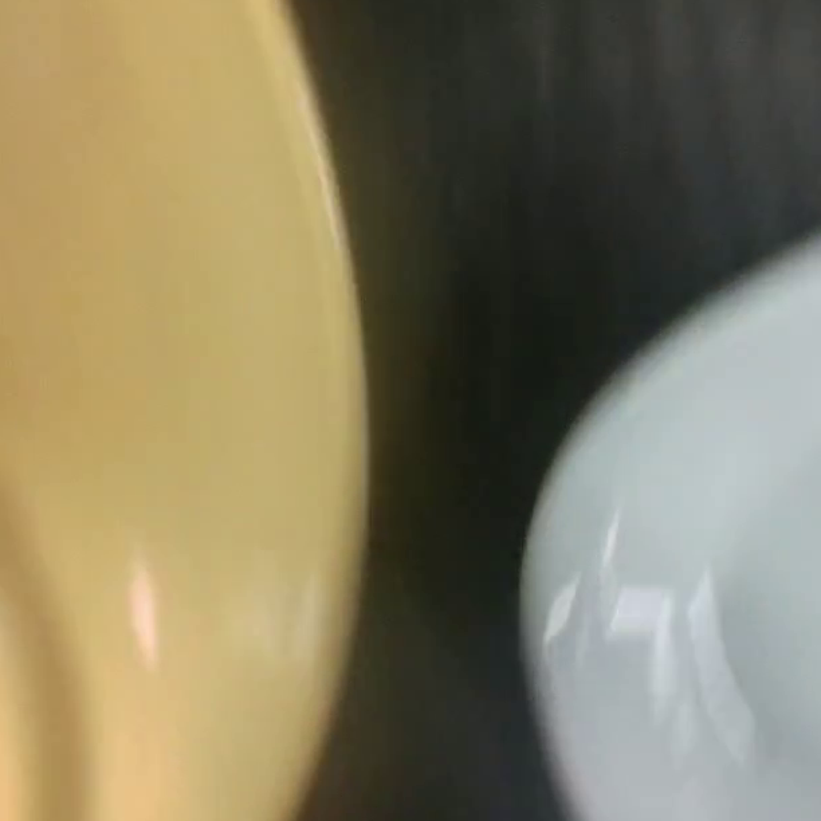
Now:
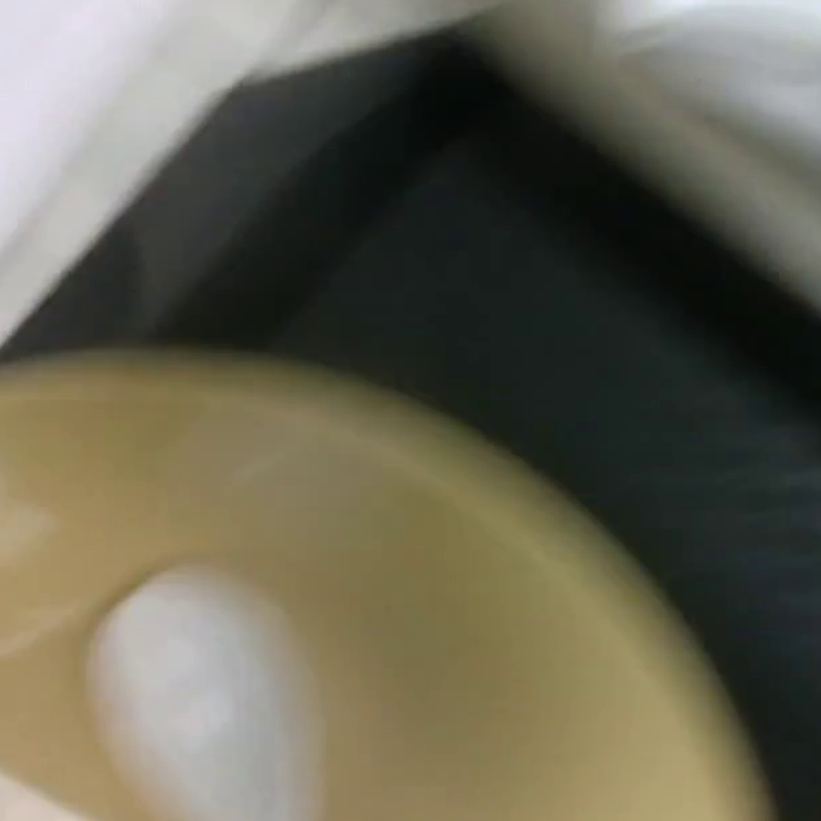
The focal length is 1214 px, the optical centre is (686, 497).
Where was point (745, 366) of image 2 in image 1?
out of view
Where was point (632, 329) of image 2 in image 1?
out of view
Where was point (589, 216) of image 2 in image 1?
out of view
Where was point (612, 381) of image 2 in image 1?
out of view
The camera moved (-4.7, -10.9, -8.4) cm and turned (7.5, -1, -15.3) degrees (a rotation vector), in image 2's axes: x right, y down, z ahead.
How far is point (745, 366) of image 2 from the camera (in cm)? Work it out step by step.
Match in image 1: out of view, so can't triangulate
Depth by eye ~ 30.2 cm
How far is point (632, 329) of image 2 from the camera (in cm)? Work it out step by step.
Match in image 1: out of view, so can't triangulate
Depth by eye ~ 30.2 cm
